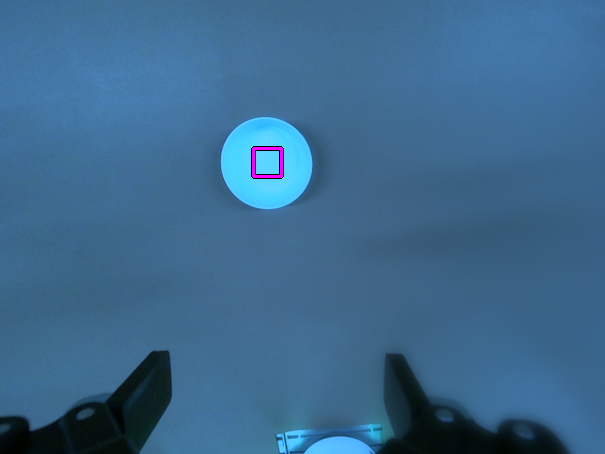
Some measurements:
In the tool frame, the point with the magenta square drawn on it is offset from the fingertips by 39 millimetres left, 111 millimetres up and 370 millimetres forward.
